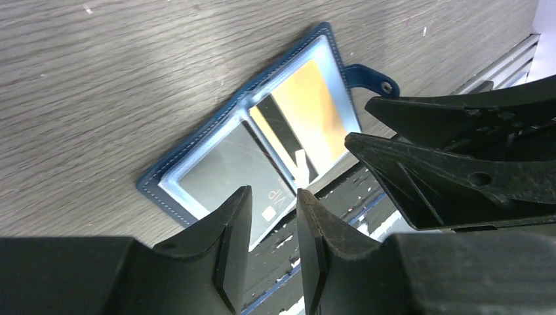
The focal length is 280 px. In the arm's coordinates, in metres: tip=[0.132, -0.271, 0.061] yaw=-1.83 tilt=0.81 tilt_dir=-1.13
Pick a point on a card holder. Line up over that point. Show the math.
Card holder: at (267, 146)
Going straight down, the gripper lands at: (233, 169)
Offset right in the image ≈ 0.024 m
Offset up in the image ≈ 0.011 m
Image right, in the arm's axes = (cos(yaw), sin(yaw)) = (cos(-1.83), sin(-1.83)) = (-0.256, -0.967)
Image up, in the arm's axes = (-sin(yaw), cos(yaw)) = (0.967, -0.256)
Move = offset right × image right + offset up × image up = 0.024 × (-0.256, -0.967) + 0.011 × (0.967, -0.256) = (0.004, -0.026) m
Goal = tip + move = (0.132, -0.271) + (0.004, -0.026) = (0.136, -0.297) m
Distance to move = √(0.004² + (-0.026)²) = 0.026 m
Lined up to begin with (within 0.02 m)? 0.026 ≥ 0.02, so no
